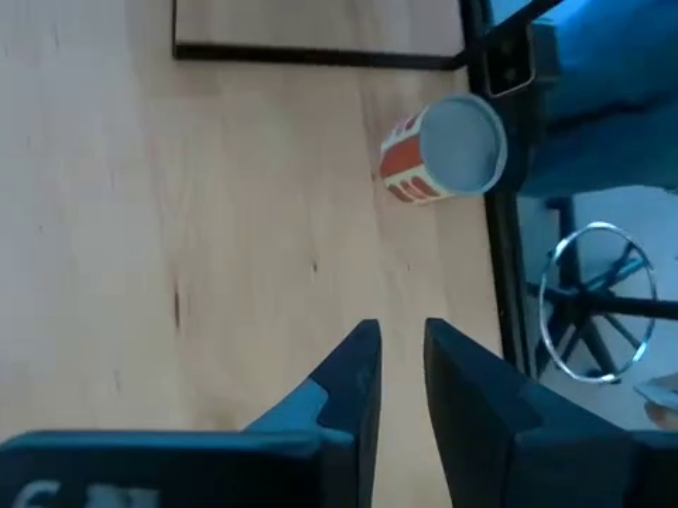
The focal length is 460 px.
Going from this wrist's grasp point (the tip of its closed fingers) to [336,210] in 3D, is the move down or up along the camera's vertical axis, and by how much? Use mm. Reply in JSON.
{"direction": "up", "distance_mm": 50}

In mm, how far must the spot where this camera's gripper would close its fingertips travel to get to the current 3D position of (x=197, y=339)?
199

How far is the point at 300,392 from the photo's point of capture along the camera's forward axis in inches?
2.69

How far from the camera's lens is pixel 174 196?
275 mm

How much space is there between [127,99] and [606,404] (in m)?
1.594

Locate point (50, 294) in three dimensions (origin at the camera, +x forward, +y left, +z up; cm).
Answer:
(25.2, 15.7, -2.2)

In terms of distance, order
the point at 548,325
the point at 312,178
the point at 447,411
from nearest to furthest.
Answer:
the point at 447,411 → the point at 312,178 → the point at 548,325

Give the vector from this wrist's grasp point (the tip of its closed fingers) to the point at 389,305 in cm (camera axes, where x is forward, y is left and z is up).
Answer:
(21.7, -2.2, -1.7)

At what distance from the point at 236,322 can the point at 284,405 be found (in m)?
0.231

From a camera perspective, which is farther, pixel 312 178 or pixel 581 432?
pixel 312 178

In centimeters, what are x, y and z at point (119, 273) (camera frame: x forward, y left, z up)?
(26.4, 12.5, -1.1)

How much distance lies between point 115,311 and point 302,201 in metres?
0.130

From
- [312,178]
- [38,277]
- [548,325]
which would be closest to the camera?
[38,277]

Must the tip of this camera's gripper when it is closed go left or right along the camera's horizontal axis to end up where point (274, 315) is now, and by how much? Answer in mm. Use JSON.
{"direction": "left", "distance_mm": 55}

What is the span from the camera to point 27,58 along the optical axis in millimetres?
250

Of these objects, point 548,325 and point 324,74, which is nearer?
point 324,74

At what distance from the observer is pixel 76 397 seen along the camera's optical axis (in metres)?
0.255

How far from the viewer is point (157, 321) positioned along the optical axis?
0.888 feet

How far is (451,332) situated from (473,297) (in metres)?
0.270

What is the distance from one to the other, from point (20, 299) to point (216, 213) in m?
0.113

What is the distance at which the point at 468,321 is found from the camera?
0.351 m

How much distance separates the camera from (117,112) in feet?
0.870

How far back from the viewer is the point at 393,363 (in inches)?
12.84

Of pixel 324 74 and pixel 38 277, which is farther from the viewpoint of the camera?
pixel 324 74

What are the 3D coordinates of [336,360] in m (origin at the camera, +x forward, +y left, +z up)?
(0.080, 0.000, -0.019)

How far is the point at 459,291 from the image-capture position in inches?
13.72

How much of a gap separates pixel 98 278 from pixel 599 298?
50.44 inches
